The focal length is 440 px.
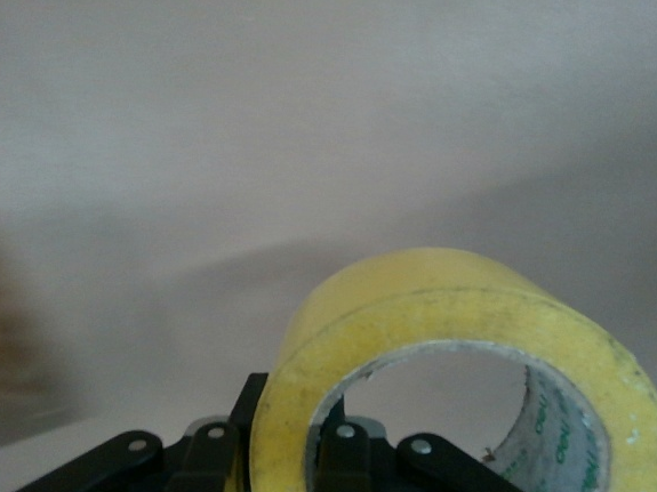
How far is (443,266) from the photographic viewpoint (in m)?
0.13

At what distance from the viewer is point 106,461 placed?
0.10 m

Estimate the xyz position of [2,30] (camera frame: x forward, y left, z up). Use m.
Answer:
(0.246, 0.184, 0.122)

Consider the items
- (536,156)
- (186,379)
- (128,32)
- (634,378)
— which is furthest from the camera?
(186,379)

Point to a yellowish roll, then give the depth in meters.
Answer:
(454,347), 0.115 meters

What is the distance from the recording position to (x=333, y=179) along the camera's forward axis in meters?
0.27

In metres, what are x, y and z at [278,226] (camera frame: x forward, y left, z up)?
(0.280, 0.032, 0.012)

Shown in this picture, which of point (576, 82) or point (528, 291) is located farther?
point (576, 82)

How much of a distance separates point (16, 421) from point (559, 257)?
386mm

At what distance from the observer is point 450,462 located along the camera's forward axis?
0.341ft

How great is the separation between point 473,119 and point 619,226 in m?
0.12

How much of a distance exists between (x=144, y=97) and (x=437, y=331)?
22.6 centimetres

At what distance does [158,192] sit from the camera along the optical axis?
27.2 centimetres

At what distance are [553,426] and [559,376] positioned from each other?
1.62 inches

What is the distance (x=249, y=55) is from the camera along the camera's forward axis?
0.26 meters

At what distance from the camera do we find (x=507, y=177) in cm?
27.8

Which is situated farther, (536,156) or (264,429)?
(536,156)

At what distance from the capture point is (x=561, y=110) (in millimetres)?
269
